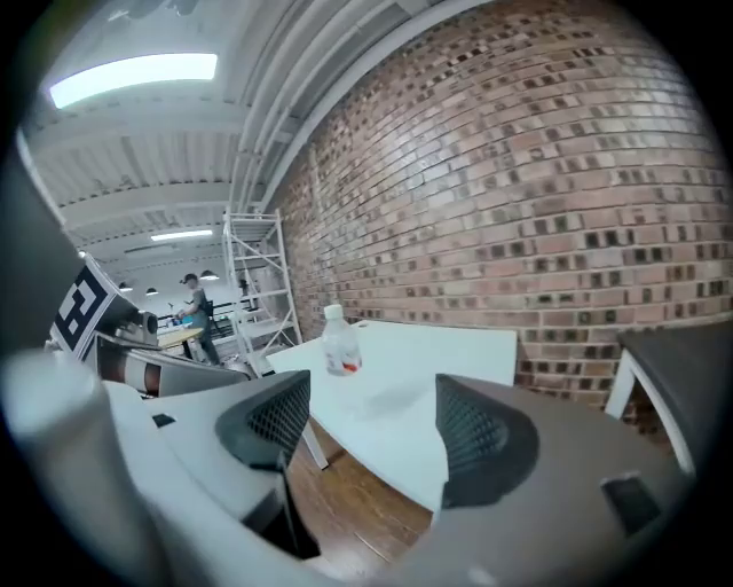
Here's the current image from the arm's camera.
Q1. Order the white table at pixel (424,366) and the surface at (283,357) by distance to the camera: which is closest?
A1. white table at pixel (424,366)

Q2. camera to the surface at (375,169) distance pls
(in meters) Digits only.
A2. 0.809

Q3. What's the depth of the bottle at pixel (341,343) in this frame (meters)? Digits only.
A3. 0.285

